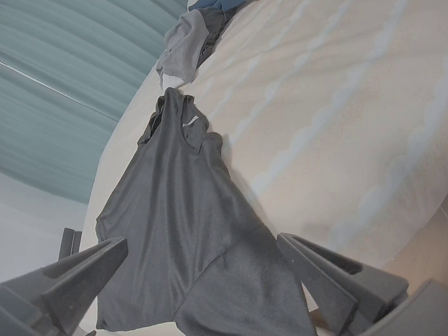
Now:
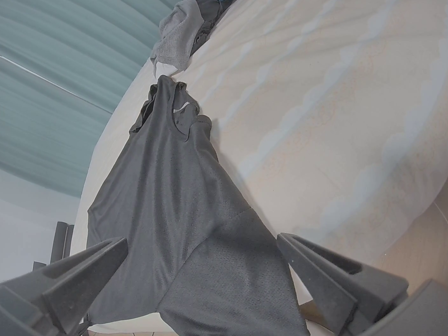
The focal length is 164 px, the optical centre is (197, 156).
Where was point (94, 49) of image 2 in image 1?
[99, 59]
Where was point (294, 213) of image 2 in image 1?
[303, 230]
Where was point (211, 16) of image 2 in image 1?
[216, 27]
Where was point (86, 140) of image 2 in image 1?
[92, 148]
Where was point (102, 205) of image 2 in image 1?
[111, 215]
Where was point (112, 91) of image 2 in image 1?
[118, 99]
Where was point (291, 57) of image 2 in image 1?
[299, 74]
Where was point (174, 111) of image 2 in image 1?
[183, 125]
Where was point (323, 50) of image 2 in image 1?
[330, 69]
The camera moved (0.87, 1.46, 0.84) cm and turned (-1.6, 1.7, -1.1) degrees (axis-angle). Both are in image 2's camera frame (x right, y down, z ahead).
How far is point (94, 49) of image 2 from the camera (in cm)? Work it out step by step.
Same point in image 1: (99, 59)
Lens distortion: too large to triangulate
Depth by eye ~ 119.1 cm
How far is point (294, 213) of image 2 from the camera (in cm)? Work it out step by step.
Same point in image 1: (303, 230)
Lens distortion: too large to triangulate
Depth by eye ~ 10.2 cm
